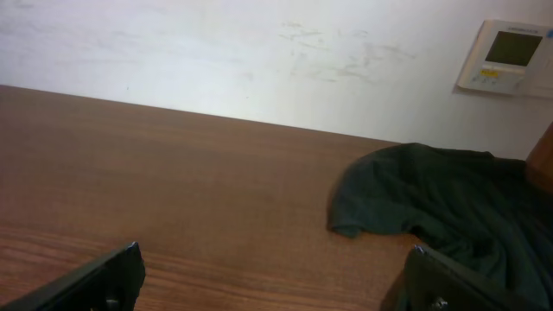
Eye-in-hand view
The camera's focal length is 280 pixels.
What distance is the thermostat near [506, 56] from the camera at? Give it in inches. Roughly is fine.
The depth is 20 inches.

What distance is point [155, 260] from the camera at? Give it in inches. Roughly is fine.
The depth is 11 inches.

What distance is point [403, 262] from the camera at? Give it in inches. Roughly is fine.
The depth is 13 inches.

